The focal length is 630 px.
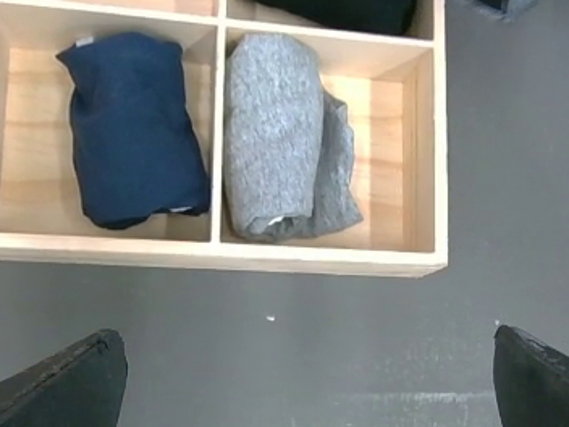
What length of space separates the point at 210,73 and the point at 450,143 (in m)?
0.143

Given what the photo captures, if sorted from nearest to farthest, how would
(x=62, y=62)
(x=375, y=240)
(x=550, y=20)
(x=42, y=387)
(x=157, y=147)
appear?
1. (x=42, y=387)
2. (x=157, y=147)
3. (x=62, y=62)
4. (x=375, y=240)
5. (x=550, y=20)

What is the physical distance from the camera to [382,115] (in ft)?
1.200

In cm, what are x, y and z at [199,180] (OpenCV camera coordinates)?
(-4.0, -1.5, 30.5)

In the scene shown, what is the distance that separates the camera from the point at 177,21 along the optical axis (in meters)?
0.311

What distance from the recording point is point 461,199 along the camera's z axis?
14.38 inches

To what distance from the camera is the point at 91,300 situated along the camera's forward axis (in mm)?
323

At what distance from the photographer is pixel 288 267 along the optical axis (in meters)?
0.327

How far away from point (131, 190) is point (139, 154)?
0.055 ft

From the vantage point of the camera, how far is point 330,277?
0.344 m

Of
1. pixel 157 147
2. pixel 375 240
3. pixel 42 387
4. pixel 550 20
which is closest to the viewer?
pixel 42 387

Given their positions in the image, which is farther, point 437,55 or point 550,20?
point 550,20

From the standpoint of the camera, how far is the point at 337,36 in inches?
12.63

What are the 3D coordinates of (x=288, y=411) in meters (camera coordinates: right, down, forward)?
(0.002, 0.104, 0.326)

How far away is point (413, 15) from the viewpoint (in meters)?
0.348

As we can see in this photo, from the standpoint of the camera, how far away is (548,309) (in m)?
0.360

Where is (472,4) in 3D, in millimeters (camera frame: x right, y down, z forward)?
(68, -75, 231)

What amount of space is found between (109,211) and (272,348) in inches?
4.34

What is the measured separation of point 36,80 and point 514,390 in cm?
29.5

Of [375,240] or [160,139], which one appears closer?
[160,139]

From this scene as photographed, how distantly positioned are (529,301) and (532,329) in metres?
0.016

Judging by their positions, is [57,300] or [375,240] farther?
[375,240]

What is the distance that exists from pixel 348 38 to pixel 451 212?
11.6cm
